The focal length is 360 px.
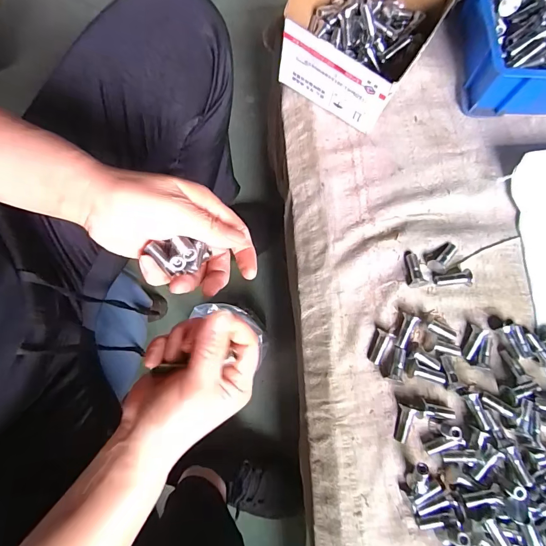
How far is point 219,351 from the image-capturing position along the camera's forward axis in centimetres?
23.2

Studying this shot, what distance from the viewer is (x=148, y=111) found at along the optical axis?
35.5 centimetres

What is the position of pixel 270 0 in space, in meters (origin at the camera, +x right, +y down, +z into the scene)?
(-0.007, -0.630, 0.820)

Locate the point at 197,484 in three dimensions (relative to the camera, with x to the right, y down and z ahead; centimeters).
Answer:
(-10.3, 28.9, 48.5)

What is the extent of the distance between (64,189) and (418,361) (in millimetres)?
341

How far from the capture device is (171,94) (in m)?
0.349

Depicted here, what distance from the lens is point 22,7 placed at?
2.690ft

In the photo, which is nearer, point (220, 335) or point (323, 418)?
point (220, 335)

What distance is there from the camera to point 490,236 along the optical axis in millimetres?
401

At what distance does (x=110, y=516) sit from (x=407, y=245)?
1.150ft

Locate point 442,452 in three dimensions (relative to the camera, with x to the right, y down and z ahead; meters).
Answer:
(0.162, 0.172, 0.340)

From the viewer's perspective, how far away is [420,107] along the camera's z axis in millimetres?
434

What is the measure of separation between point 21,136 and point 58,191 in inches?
1.66

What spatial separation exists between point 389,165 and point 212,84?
0.216 m

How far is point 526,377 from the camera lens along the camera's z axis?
0.356m

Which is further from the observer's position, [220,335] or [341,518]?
[341,518]

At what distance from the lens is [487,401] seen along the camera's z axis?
13.89 inches

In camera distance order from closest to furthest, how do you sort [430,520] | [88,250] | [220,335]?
[220,335]
[430,520]
[88,250]

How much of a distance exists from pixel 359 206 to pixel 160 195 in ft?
0.805

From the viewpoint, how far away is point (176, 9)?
0.338 metres

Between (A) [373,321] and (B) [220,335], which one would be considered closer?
(B) [220,335]

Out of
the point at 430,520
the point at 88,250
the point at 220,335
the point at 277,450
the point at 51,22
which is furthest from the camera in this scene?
the point at 51,22

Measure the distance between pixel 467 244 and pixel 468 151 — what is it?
0.116m
